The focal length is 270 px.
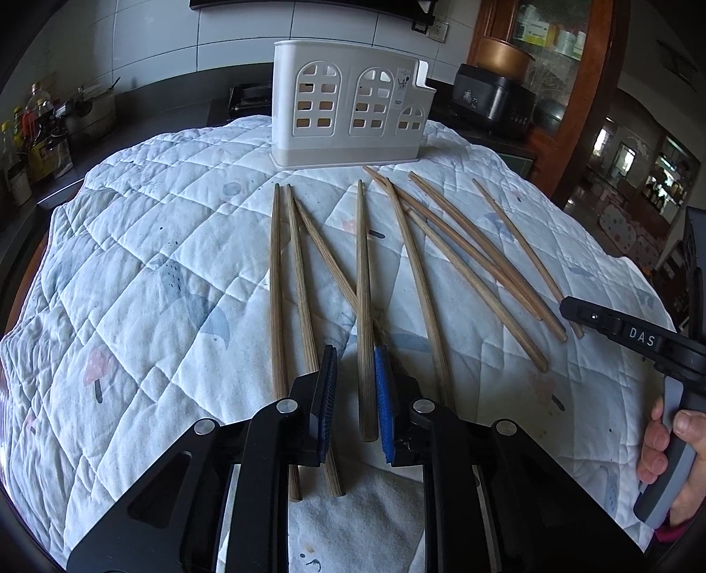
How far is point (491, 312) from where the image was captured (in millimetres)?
172

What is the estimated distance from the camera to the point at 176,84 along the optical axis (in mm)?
567

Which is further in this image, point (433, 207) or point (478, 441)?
point (433, 207)

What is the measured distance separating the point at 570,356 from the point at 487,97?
944 millimetres

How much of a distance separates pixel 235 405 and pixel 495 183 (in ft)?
1.345

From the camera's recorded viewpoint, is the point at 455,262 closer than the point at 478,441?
No

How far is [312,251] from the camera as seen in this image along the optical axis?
18.5 centimetres

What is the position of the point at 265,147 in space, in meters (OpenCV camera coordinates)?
(-0.117, -0.179, 0.308)

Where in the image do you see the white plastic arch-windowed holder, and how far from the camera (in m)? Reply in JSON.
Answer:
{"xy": [349, 106], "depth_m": 0.239}

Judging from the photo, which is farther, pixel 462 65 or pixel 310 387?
pixel 462 65

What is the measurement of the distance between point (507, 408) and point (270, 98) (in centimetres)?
77.6

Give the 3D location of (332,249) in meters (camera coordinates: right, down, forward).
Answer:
(-0.017, -0.025, 0.190)

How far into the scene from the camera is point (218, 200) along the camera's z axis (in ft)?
0.708

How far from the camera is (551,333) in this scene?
0.166 meters

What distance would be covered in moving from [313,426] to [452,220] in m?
0.229

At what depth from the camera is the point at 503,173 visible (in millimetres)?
392

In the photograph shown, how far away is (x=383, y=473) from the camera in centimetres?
9.8

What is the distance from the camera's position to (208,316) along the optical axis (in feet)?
0.455
